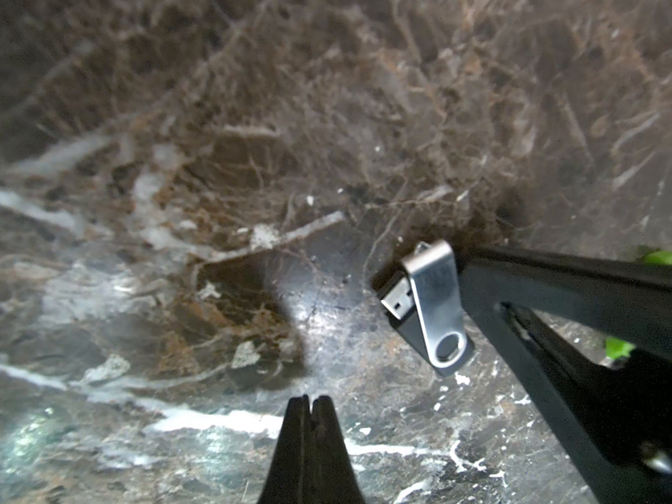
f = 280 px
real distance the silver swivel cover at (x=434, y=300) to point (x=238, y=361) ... 6.9 centimeters
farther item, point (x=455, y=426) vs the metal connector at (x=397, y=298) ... point (x=455, y=426)
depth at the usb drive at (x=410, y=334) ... 10.7 centimeters
